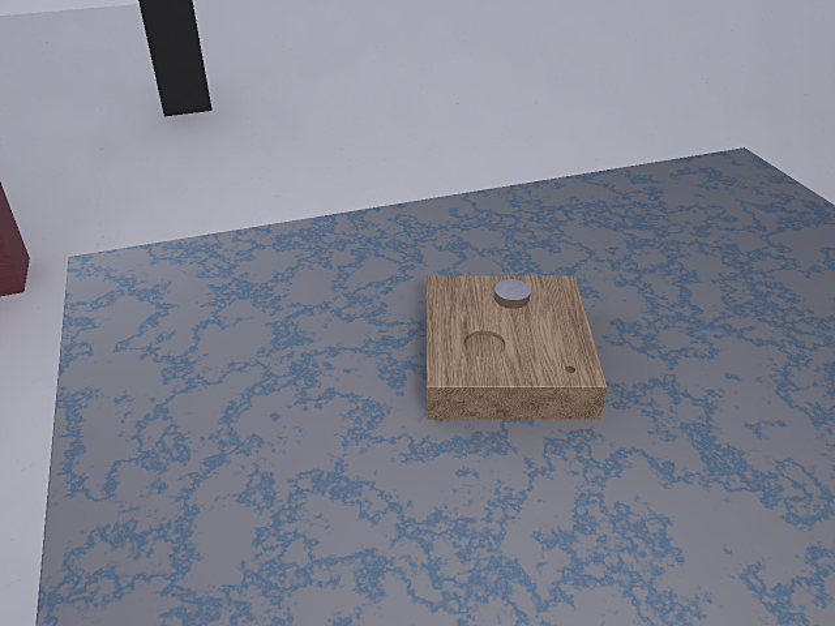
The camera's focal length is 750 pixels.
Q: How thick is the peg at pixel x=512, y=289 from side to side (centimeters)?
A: 4.2cm
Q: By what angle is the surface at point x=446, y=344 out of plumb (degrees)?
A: 90 degrees
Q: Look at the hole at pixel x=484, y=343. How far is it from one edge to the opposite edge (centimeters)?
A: 4.6cm
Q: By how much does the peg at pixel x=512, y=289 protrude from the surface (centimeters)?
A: 1.2cm
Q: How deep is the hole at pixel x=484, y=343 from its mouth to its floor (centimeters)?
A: 0.6cm
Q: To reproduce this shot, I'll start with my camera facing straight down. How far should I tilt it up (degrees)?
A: 53 degrees
